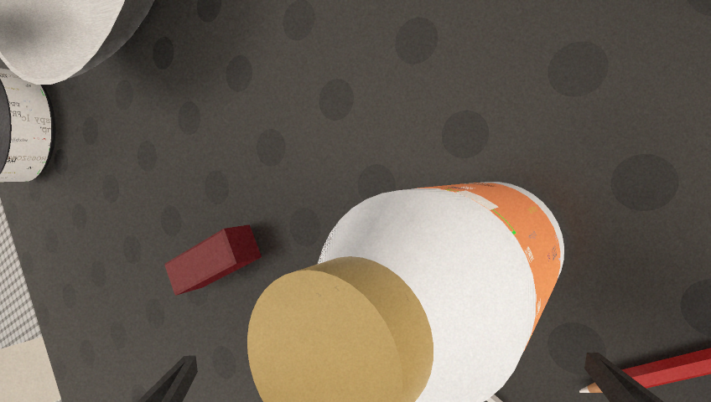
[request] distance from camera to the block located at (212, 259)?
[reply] 22.7 cm
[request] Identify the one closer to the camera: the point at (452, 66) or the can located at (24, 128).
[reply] the point at (452, 66)
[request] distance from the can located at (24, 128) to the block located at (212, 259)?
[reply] 19.8 cm
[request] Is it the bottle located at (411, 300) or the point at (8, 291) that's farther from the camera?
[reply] the point at (8, 291)
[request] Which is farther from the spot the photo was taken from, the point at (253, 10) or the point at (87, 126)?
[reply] the point at (87, 126)
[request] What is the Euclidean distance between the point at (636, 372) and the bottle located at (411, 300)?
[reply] 12.2 cm
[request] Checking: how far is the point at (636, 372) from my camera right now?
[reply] 15.0 cm
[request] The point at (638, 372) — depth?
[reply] 14.9 cm
